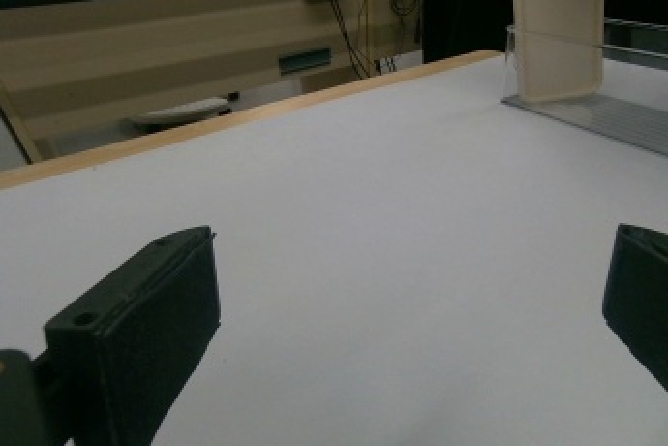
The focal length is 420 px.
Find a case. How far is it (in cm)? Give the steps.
Location: (556, 43)
Edges: (516, 44), (601, 44)
Size in pixels = 601 − 516 = 85 px
Physical size ≈ 7.4 cm
Depth = focal length × physical size / size in pixels = 420 × 7.4 / 85 = 36.6 cm
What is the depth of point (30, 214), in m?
0.293
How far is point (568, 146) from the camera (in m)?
0.348
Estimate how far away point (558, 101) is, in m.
0.418
